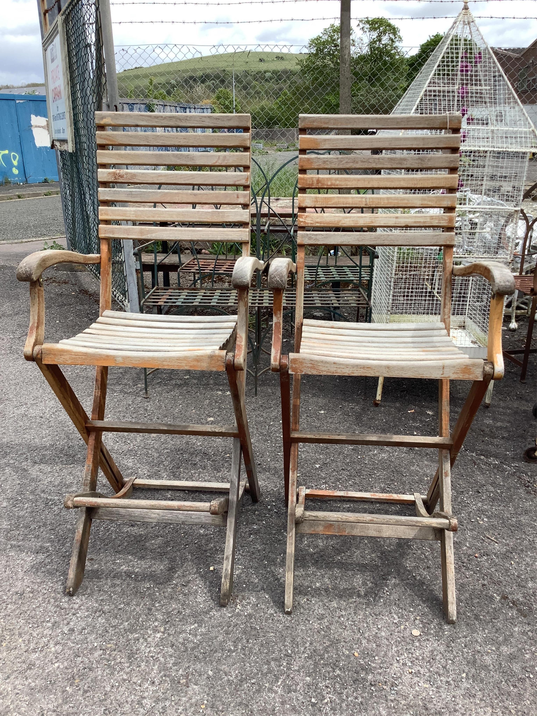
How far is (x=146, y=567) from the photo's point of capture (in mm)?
1917

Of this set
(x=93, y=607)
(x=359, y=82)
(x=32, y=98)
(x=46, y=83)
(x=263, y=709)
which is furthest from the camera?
(x=32, y=98)

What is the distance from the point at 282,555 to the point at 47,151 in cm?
1609

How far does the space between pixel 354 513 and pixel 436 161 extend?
1.31m

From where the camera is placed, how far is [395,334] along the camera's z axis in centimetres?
192

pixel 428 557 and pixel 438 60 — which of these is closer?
pixel 428 557

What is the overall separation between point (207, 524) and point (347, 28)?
4961mm

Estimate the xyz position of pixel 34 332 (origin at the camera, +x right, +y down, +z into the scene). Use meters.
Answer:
(-0.72, -0.08, 1.67)

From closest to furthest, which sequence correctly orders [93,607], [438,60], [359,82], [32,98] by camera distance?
[93,607] < [438,60] < [359,82] < [32,98]

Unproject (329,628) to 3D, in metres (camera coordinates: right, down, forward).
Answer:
(0.19, 0.83, 1.68)

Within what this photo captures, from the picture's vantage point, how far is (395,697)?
57.5 inches

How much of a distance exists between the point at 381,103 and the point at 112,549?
7.38 m

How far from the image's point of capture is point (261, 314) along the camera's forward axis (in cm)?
360

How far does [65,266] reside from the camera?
6.12 meters

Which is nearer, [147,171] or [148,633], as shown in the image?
[148,633]

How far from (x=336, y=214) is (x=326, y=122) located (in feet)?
1.07

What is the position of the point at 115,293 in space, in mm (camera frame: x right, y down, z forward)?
(-1233, -522, 4402)

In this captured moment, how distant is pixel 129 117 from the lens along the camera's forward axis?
2064mm

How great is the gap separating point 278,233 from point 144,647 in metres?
3.64

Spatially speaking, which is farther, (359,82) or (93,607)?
(359,82)

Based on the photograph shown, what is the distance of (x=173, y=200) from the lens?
2.14 meters

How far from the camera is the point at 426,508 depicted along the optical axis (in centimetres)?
216

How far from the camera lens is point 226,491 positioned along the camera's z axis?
2275 mm
